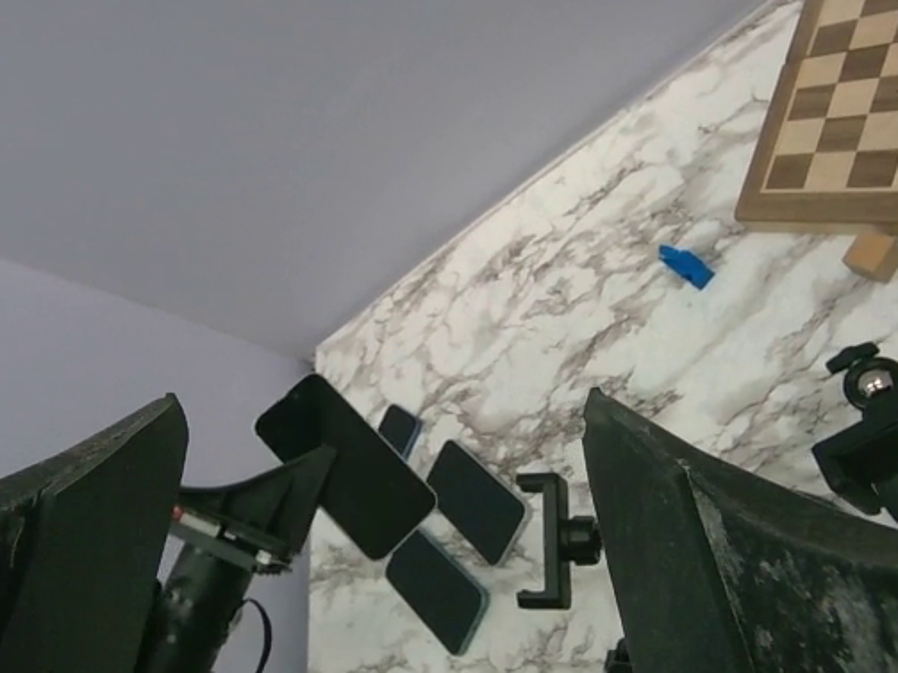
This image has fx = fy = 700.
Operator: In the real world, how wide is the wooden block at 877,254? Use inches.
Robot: 1.3 inches.
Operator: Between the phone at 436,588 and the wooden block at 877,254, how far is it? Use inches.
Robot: 19.5 inches.
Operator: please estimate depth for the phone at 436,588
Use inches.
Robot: 28.2 inches.
